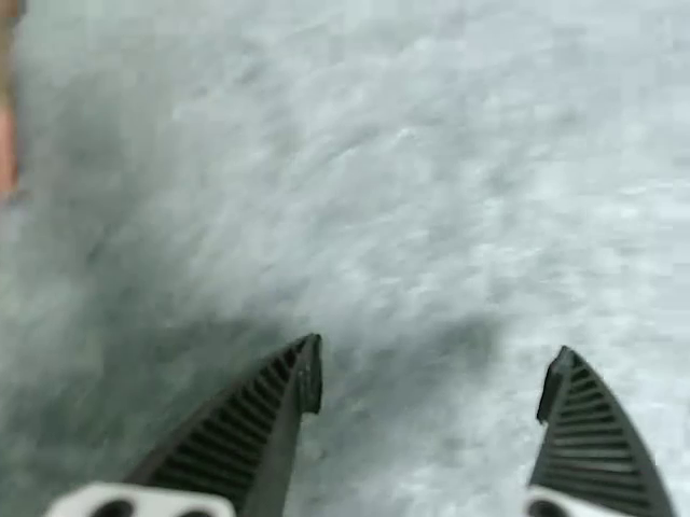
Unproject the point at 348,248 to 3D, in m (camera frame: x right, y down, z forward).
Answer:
(-0.003, -0.003, 0.145)

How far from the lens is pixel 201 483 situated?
0.257 feet

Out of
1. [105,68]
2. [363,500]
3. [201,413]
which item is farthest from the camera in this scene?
[105,68]

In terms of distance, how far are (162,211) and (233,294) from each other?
3.4 cm

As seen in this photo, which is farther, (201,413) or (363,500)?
(363,500)

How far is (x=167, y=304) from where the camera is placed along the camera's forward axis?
0.143 m

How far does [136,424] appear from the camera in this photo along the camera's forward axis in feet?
0.452

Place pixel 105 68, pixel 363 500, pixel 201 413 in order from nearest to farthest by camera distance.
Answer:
pixel 201 413, pixel 363 500, pixel 105 68

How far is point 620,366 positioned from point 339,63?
12.3cm

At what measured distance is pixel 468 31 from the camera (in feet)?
0.510

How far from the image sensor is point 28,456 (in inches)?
5.38

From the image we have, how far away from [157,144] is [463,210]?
0.096 metres

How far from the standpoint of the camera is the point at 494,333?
13.9 centimetres

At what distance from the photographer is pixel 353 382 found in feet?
0.452

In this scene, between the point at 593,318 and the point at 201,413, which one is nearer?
the point at 201,413

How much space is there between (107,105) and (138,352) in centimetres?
7.8

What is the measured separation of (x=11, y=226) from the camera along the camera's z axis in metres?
0.148

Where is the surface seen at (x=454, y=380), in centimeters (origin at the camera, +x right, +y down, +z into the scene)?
(2.7, 3.4, 13.7)

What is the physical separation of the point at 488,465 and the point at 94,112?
0.518 ft

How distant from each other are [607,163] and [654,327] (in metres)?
0.050

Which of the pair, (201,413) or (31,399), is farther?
(31,399)

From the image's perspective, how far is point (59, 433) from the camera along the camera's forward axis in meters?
0.138

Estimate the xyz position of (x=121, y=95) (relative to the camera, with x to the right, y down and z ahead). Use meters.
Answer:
(-0.075, -0.052, 0.154)
